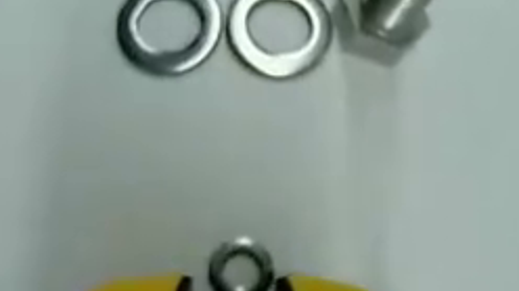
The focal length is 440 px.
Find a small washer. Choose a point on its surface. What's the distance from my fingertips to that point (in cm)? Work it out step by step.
Where the fingertips would meet: at (230, 287), depth ≈ 12.5 cm
Small washer: at (162, 63), depth ≈ 14.3 cm
Ahead = object depth − fingertip depth = 14.3 − 12.5 = 1.8 cm
Right of the fingertips ≈ -2.2 cm
Down from the fingertips ≈ -6.9 cm
Total distance = √(ahead² + right² + down²) = √(1.8² + (-2.2)² + (-6.9)²) = 7.5 cm
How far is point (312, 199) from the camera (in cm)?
12.9
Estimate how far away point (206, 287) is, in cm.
12.1
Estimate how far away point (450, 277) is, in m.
0.119
